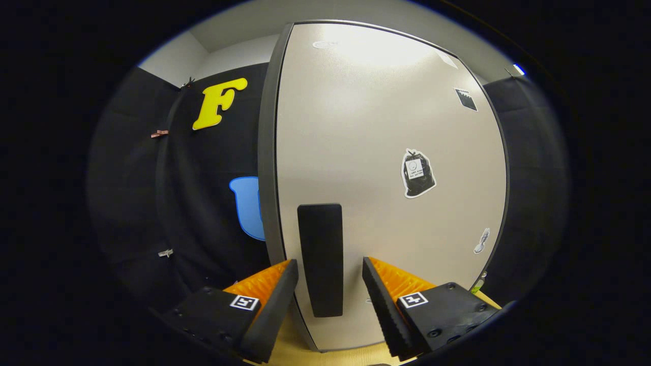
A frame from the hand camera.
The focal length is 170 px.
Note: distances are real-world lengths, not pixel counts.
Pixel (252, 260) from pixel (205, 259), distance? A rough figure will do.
approx. 10 inches
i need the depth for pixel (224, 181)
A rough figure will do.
approx. 23 inches
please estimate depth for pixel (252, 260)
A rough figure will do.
approx. 23 inches
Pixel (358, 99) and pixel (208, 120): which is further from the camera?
pixel (208, 120)
